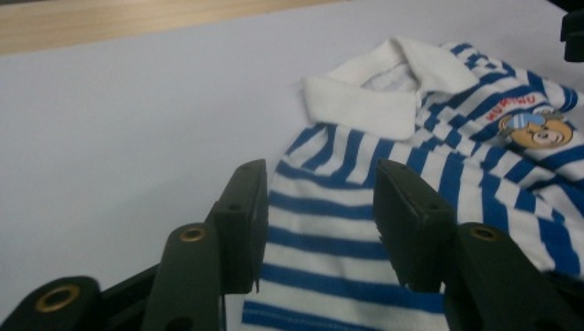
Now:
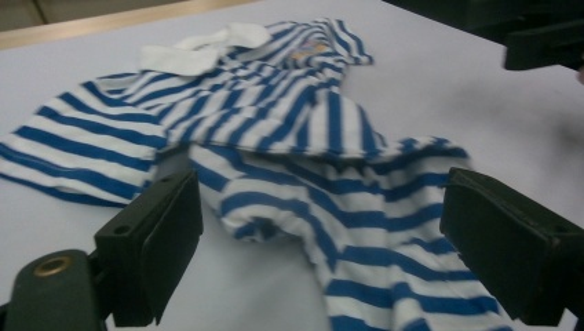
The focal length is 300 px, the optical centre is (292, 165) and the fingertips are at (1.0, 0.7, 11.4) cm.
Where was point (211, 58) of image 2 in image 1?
[410, 112]
